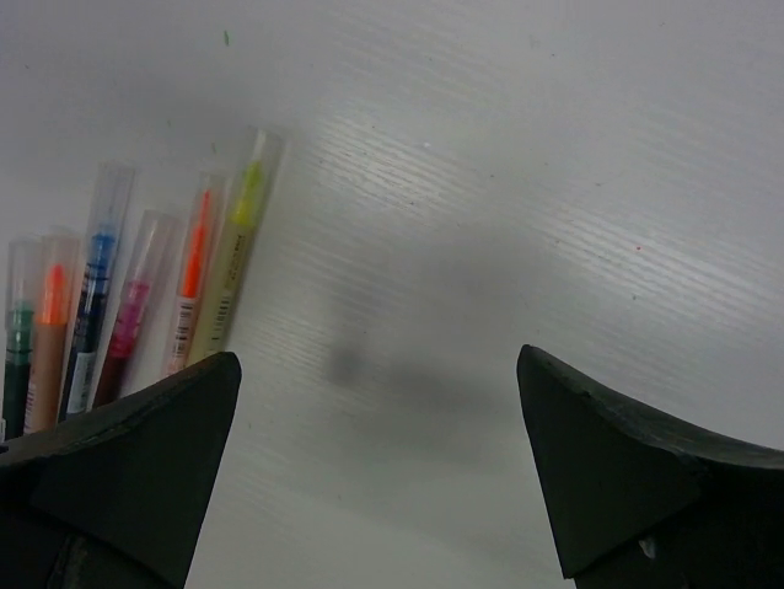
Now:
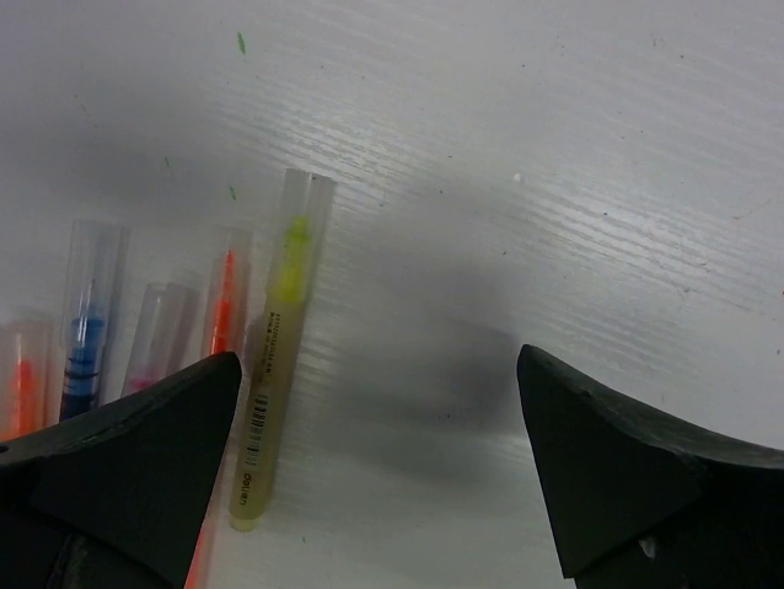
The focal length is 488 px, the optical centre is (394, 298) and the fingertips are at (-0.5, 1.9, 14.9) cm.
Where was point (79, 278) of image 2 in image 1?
[100, 206]
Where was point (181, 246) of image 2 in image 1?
[172, 185]
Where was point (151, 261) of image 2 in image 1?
[151, 195]
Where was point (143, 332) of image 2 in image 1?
[139, 250]
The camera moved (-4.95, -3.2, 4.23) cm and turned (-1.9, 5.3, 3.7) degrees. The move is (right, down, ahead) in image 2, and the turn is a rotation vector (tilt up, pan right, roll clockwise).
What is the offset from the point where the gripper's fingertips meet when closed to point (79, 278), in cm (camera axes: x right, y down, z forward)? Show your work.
In image 1: (100, 206)
Lens distortion: small
Without the rotation = (100, 206) rotated by (1.9, -5.3, -3.7) degrees = (26, 205)
Parallax in y = 205 - 278 = -73 px
Pixels from centre = 205 - 298 = -93 px
Depth = (focal length * move down - pixels from centre * move ahead) / parallax = (488 * (-3.2) - (-93) * 4.23) / (-73) = (-1561.6 - (-393.39)) / (-73) = -1168.21 / (-73) = 16.0 cm
Right of the camera: about -10.5 cm
Down from the camera: about -0.7 cm
From the fingertips = (right, down, depth) - fingertips = (-10.5, -0.7, 16.0) - (-0.5, 1.9, 14.9) = (-10.0, -2.6, 1.1) cm
Between the fingers? no
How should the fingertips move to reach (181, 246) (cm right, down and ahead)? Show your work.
In image 1: (172, 185)
Lens distortion: small
Without the rotation = (172, 185) rotated by (1.9, -5.3, -3.7) degrees = (105, 179)
Parallax in x = 105 - 181 = -76 px
Pixels from centre = 105 - 394 = -289 px
Depth = (focal length * move right - pixels from centre * move ahead) / parallax = (488 * (-4.95) - (-289) * 4.23) / (-76) = (-2415.6 - (-1222.47)) / (-76) = -1193.13 / (-76) = 15.7 cm
Right of the camera = (x - centre x) * depth / focal length = (181 - 394) * 15.7 / 488 = -6.9 cm
Down from the camera = (y - centre y) * depth / focal length = (246 - 298) * 15.7 / 488 = -1.7 cm
From the fingertips = (right, down, depth) - fingertips = (-6.9, -1.7, 15.7) - (-0.5, 1.9, 14.9) = (-6.4, -3.6, 0.8) cm
Between the fingers? no
